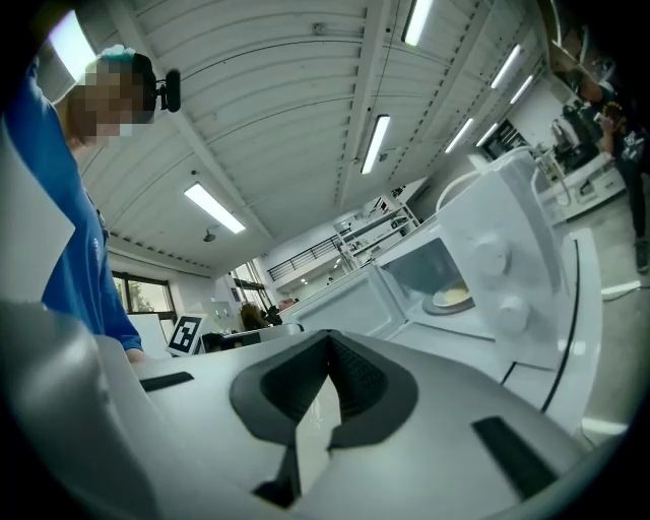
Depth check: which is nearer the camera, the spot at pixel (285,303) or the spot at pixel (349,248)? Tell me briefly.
The spot at pixel (349,248), I think.
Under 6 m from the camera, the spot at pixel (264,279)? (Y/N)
Y
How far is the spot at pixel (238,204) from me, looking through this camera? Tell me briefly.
Somewhere near 2.05 m.
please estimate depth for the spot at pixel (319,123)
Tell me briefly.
Roughly 1.65 m.
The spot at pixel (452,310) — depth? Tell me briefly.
The spot at pixel (452,310) sits about 0.27 m away.
